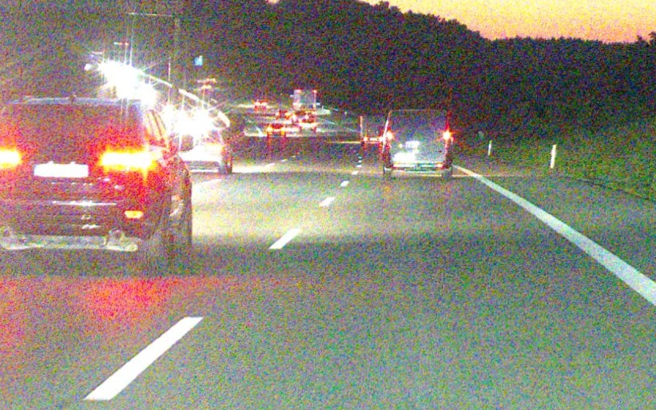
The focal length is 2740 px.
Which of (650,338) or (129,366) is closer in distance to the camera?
(129,366)

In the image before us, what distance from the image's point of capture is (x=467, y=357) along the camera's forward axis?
58.7 feet

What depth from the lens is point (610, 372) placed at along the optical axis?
16775mm

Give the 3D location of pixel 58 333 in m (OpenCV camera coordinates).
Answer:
(-1.87, 0.89, 19.19)

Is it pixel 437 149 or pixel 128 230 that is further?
pixel 437 149

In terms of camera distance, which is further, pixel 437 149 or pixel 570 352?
pixel 437 149

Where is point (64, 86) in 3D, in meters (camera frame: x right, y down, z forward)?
(-2.37, -1.06, 24.74)

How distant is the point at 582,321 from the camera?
20907 millimetres

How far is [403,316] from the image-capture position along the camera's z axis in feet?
70.5

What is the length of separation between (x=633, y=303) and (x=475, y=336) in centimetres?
411

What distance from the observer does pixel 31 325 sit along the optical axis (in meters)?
20.1

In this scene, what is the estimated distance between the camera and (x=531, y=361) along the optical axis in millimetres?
17444

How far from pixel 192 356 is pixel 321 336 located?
1.85 meters

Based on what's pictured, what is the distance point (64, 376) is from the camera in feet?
53.4

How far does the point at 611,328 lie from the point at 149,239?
577cm

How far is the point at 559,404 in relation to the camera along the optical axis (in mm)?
14852

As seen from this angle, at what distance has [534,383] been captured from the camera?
16066 millimetres

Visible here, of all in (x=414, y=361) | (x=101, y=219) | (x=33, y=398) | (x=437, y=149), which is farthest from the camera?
(x=437, y=149)

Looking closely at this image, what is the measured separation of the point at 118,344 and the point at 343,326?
2.44 metres

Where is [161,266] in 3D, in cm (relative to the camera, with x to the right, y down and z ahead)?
(-153, 56, 2521)

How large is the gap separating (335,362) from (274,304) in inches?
209

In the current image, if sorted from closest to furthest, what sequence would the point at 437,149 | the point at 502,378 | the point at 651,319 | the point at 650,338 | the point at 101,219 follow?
1. the point at 502,378
2. the point at 650,338
3. the point at 651,319
4. the point at 101,219
5. the point at 437,149

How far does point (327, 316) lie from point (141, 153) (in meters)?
3.87
